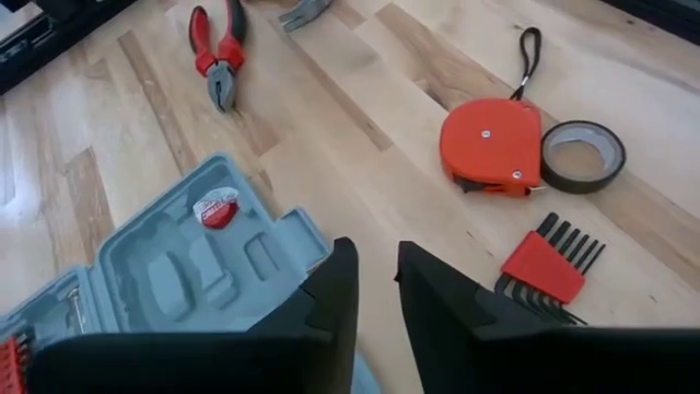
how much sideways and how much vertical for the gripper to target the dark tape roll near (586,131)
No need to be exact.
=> The move is 13 cm to the right and 2 cm up.
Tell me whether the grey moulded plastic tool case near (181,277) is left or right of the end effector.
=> Looks like left.
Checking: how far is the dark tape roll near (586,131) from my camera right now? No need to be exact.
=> It's 21 cm away.
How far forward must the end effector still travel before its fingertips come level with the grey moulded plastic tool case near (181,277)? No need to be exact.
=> About 11 cm, forward only.
